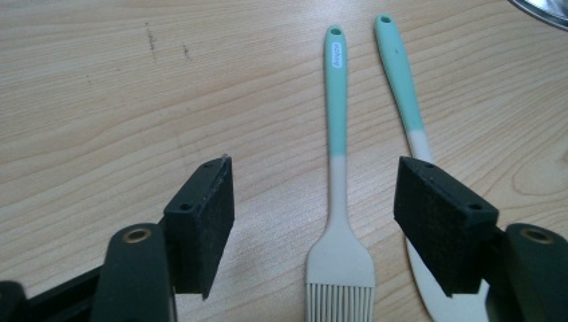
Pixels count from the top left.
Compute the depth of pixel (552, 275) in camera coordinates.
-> 0.05 metres
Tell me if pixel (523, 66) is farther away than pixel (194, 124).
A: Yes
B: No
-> A: Yes
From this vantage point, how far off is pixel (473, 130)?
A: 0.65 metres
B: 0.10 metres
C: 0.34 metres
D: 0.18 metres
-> D: 0.18 metres
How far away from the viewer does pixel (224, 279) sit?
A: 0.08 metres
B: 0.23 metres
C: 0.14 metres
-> C: 0.14 metres
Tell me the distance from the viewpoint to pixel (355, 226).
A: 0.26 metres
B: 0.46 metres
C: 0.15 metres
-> C: 0.15 metres
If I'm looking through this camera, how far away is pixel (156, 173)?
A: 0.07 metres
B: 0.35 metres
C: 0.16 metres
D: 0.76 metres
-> C: 0.16 metres
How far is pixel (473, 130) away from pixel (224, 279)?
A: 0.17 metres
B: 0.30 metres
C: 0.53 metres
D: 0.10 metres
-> A: 0.17 metres
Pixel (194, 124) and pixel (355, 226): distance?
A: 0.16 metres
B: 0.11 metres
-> B: 0.11 metres
